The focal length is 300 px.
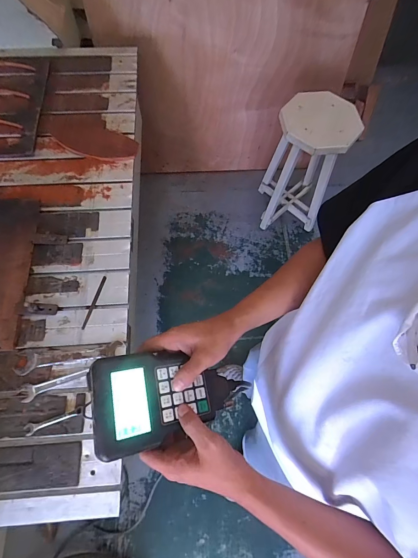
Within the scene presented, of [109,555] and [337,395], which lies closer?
[337,395]

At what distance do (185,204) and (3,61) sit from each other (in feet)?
3.25

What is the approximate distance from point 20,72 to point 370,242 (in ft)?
4.41

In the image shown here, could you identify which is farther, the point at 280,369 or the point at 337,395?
the point at 280,369

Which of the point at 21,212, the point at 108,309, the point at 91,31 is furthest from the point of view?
the point at 91,31

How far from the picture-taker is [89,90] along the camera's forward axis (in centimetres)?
106.7

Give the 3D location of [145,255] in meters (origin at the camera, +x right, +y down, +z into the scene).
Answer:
(-0.337, -0.124, 1.600)

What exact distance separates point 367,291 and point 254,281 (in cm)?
133.6

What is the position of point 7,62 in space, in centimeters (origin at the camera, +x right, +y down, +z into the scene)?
(-74.6, -80.0, 110.4)

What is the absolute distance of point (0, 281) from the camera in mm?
783

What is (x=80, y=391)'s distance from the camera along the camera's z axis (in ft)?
2.30

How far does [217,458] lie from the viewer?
33.1 centimetres

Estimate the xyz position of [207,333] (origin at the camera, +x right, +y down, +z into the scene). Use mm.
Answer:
(-2, 71, 386)

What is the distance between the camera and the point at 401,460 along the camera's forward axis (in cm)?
23.3

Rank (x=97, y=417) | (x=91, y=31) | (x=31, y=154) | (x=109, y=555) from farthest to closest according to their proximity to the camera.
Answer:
1. (x=91, y=31)
2. (x=109, y=555)
3. (x=31, y=154)
4. (x=97, y=417)

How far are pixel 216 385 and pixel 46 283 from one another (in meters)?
0.61

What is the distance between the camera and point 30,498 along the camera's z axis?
24.38 inches

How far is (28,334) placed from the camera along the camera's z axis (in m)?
0.75

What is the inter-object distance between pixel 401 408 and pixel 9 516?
0.77 metres

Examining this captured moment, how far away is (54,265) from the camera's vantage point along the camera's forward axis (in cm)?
81.6

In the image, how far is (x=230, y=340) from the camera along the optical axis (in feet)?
1.29

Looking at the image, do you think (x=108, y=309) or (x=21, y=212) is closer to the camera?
(x=108, y=309)

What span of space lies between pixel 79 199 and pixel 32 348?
0.44 metres
